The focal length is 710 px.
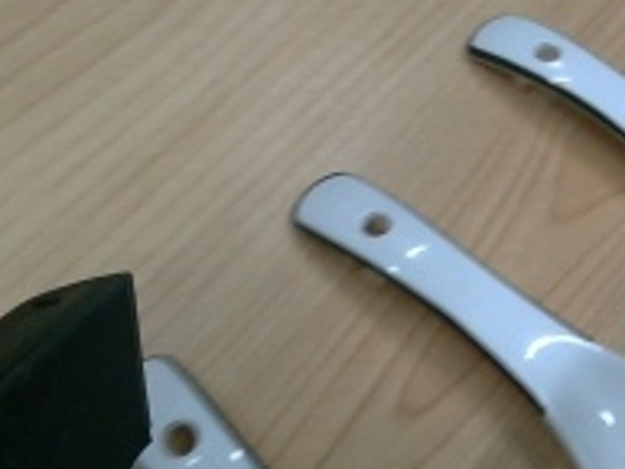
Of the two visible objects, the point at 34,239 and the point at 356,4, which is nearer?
the point at 34,239

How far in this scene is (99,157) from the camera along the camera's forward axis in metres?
0.167

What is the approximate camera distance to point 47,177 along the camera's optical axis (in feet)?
0.541

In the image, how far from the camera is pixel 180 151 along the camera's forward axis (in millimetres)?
168

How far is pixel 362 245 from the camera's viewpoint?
0.146 metres

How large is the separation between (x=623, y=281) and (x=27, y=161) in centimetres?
13.5

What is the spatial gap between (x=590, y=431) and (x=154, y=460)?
81 millimetres

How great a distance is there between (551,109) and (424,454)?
0.302ft

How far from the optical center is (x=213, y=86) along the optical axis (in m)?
0.176

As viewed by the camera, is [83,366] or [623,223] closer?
[83,366]

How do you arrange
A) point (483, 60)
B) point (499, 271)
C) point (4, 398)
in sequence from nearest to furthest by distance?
point (4, 398), point (499, 271), point (483, 60)

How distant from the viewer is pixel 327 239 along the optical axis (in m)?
0.151

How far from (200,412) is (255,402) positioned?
1.4cm

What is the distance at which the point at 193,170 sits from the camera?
16.6cm

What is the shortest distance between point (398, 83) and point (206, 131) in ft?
0.157

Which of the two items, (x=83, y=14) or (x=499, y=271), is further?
(x=83, y=14)

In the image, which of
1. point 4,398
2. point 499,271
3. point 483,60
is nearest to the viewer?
point 4,398

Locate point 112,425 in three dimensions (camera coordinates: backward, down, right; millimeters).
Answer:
(-83, 22, -22)

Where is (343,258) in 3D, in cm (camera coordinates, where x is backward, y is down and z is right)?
(-15.5, 0.5, 0.7)

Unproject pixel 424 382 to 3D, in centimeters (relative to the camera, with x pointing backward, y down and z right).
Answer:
(-14.3, 3.1, 2.3)

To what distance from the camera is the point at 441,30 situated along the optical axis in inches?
7.26

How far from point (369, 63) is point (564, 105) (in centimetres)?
5.0

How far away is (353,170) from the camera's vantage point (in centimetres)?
16.6
